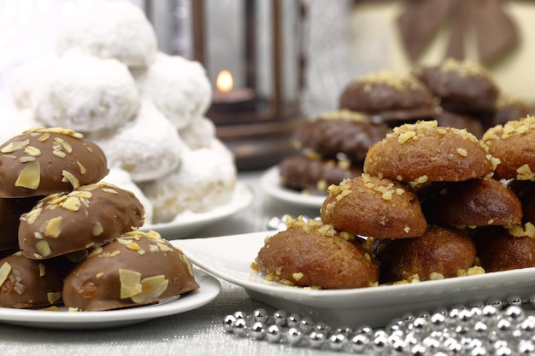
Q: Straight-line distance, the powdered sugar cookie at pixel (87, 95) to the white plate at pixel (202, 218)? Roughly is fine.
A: approx. 0.10 m
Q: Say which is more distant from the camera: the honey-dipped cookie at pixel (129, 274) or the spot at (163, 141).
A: the spot at (163, 141)
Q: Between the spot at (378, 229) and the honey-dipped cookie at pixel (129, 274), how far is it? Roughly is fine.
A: approx. 0.11 m
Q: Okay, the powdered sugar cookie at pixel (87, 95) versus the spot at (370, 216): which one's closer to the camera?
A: the spot at (370, 216)
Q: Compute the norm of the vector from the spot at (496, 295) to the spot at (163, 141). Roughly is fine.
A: approx. 0.22 m
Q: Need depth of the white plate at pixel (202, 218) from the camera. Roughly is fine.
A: approx. 0.67 m
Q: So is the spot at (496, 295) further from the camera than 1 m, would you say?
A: no
